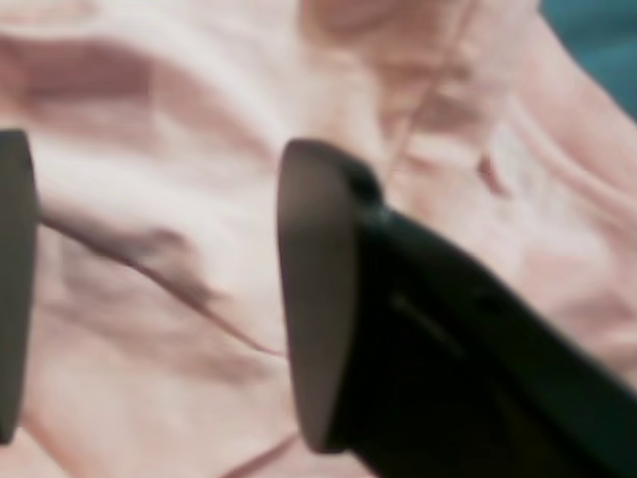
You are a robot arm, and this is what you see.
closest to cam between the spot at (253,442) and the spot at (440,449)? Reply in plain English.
The spot at (440,449) is the nearer one.

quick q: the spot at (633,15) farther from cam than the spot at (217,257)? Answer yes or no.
Yes.

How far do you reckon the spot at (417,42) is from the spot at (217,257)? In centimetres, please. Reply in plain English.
It comes to 7.8 cm.

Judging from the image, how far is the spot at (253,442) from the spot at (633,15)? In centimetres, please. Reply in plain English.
My estimate is 18.0 cm.

